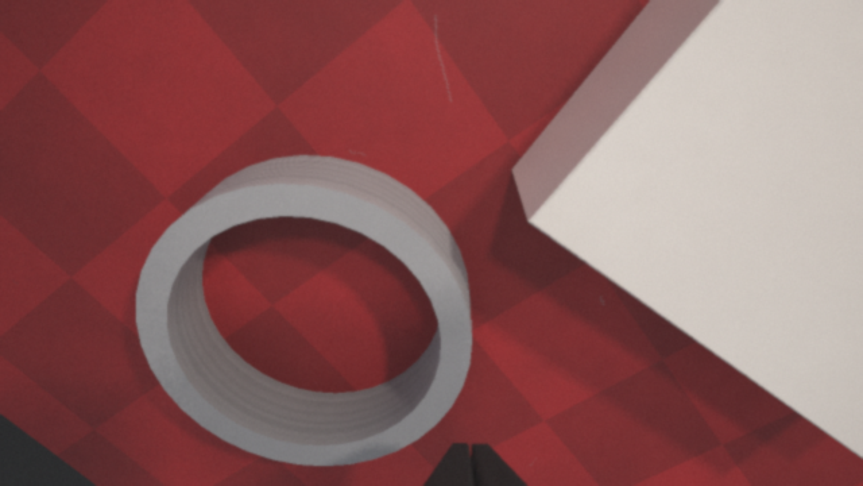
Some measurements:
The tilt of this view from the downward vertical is 25 degrees.
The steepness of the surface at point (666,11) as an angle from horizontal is 90 degrees.
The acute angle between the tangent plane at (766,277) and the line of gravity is 90 degrees.
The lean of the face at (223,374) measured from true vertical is 0 degrees.
